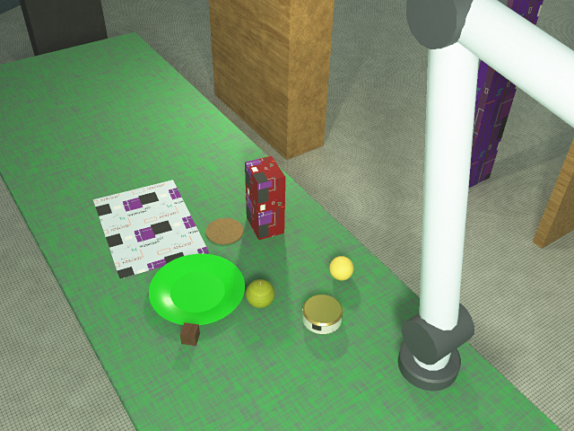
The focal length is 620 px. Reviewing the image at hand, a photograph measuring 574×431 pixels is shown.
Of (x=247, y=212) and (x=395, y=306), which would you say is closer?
(x=395, y=306)

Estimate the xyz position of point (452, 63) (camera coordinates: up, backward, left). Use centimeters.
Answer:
(20.8, -83.8, -22.6)

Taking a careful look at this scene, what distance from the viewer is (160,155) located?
173.1cm

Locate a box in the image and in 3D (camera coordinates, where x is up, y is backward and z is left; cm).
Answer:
[265,197], at (4.2, -140.2, 5.0)

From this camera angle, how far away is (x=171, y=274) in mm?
1384

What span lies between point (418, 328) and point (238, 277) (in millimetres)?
440

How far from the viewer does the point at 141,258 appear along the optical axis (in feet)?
4.704

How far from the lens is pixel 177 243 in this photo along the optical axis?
1.471 metres

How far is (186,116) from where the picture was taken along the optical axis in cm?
188.3

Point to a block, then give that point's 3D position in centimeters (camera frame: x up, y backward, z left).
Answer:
(189, 334), at (-23.8, -123.6, 19.5)

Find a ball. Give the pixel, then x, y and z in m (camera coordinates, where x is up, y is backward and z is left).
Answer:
[341, 268], at (-0.116, -1.357, -0.120)

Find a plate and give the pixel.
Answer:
[196,289]

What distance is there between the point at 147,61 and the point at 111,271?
0.988 metres

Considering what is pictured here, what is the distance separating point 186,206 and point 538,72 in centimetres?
102.4

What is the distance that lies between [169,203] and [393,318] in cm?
64.1

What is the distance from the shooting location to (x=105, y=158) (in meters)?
1.716

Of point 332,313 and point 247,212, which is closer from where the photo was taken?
point 332,313

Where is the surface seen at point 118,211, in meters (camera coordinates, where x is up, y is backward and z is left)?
(0.010, -1.553, 0.422)

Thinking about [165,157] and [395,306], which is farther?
[165,157]

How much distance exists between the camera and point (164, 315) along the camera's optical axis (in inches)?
50.79

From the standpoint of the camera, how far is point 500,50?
75.6 centimetres
